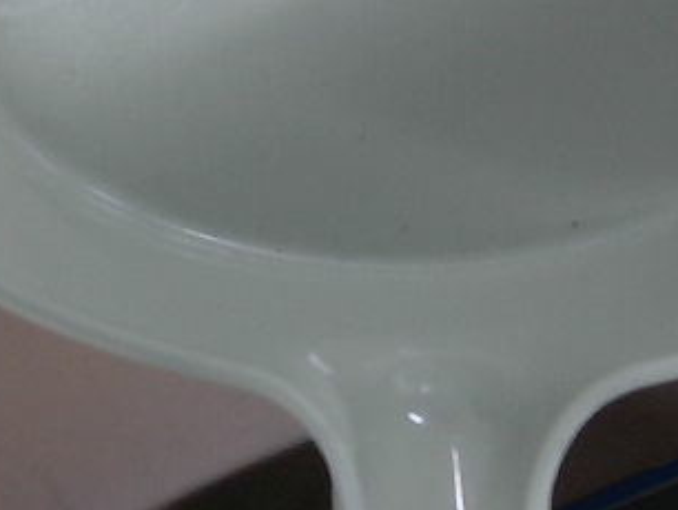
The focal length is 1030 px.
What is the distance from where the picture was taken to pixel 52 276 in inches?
6.89

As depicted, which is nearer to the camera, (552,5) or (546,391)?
(546,391)

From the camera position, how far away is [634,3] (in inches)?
8.50

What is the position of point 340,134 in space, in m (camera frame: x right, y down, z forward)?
(0.000, -0.025, 0.219)

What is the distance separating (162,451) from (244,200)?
0.228 m

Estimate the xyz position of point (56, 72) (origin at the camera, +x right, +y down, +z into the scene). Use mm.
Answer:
(-56, -36, 210)

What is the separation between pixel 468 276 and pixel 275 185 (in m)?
0.045

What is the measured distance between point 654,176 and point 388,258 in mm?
57

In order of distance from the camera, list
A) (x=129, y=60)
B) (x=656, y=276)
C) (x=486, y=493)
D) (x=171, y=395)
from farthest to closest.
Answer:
(x=171, y=395), (x=129, y=60), (x=656, y=276), (x=486, y=493)

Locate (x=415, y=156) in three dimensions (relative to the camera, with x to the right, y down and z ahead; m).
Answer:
(0.016, -0.021, 0.219)

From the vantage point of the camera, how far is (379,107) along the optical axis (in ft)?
0.720

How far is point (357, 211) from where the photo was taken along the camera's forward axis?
21.7 cm

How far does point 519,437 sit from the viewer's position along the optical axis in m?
0.159

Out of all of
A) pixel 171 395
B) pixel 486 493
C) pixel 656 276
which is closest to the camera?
pixel 486 493

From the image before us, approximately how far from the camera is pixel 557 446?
0.156 metres

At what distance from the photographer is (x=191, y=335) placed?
0.173 meters

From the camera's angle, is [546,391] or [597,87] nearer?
[546,391]

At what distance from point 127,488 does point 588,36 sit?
0.942 feet

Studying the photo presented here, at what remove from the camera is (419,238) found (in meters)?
0.216

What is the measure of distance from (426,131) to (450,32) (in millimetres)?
21

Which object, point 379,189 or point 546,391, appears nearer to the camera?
point 546,391

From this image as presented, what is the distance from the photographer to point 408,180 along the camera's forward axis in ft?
0.716

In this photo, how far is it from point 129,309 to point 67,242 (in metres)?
0.022
